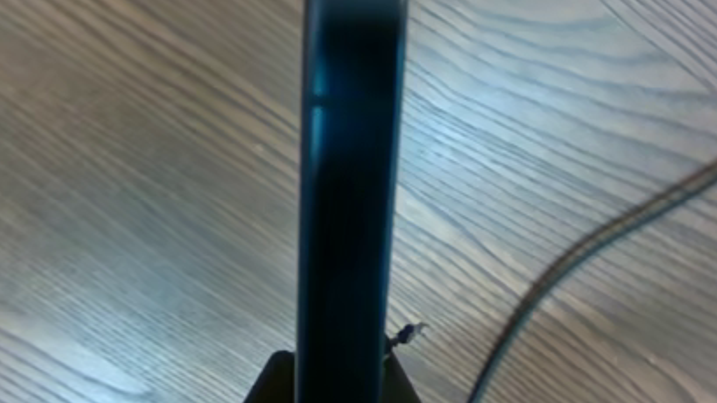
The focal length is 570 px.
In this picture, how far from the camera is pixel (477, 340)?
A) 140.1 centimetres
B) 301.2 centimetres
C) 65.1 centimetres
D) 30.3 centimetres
D)
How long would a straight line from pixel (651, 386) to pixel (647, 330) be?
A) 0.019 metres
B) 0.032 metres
B)
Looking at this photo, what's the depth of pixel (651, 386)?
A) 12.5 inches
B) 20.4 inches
A)
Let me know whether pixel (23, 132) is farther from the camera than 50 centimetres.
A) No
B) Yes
A)
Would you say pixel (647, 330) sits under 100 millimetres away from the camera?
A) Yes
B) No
B)
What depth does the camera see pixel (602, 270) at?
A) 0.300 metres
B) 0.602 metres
A)
